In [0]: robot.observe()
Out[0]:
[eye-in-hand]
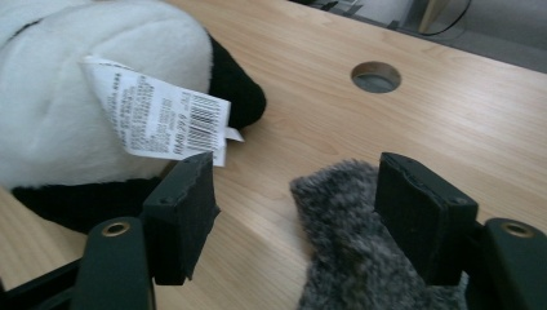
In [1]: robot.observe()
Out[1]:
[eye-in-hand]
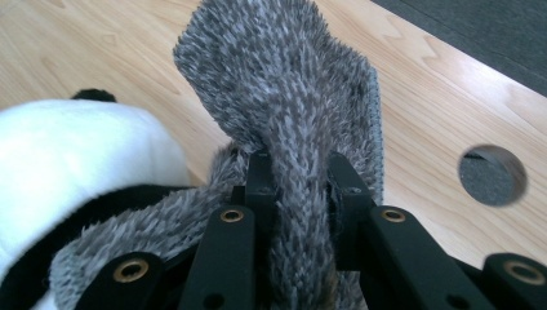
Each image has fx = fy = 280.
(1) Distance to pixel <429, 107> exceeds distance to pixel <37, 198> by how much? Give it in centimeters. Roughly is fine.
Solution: 11 cm
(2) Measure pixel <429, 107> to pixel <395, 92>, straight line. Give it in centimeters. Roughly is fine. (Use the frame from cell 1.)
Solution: 3 cm
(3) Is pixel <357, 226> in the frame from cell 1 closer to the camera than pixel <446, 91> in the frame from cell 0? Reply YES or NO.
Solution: YES
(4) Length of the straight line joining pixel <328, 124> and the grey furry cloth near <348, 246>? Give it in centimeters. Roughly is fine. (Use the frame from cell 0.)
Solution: 13 cm
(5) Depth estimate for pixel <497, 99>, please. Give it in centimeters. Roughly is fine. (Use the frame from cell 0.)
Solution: 25 cm
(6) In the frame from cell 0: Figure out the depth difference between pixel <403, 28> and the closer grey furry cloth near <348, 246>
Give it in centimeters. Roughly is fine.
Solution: 127 cm
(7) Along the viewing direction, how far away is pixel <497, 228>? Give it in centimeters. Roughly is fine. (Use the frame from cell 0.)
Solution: 6 cm
